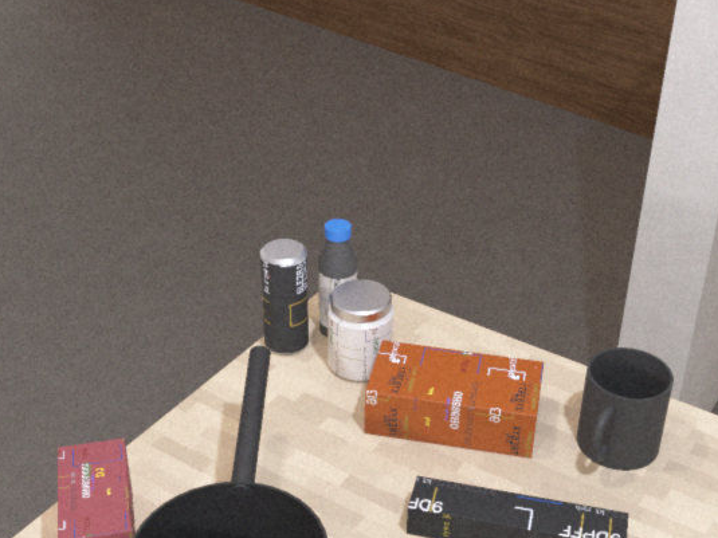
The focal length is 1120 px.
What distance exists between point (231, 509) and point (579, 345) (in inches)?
79.16

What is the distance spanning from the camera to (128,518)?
1005 mm

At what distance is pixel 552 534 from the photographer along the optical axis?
3.409 feet

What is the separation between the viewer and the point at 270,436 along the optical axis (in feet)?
3.948

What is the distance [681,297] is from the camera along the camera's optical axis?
2.172 m

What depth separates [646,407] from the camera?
1116 millimetres

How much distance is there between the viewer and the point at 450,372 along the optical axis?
1.204 m

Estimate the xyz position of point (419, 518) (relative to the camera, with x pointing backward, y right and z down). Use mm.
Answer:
(-1070, 58, 240)

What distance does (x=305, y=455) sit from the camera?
1.179m

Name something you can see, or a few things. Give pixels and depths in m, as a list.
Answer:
- jar (359, 326): 1.237 m
- box (518, 523): 1.048 m
- can (285, 295): 1.272 m

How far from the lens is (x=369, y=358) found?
1.260 m

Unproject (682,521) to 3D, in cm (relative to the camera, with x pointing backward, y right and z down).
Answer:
(-110.2, 32.1, 25.1)
